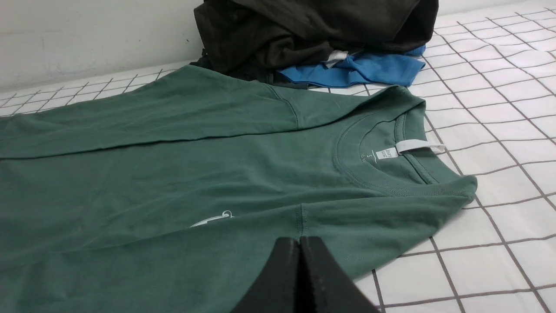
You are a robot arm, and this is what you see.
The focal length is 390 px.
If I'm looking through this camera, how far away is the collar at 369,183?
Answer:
36.3 centimetres
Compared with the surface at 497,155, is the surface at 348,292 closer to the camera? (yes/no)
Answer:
yes
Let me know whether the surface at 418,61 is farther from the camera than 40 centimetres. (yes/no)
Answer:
yes
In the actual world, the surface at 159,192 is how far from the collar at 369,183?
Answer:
21.5 centimetres
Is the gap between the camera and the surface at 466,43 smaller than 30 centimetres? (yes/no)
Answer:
no
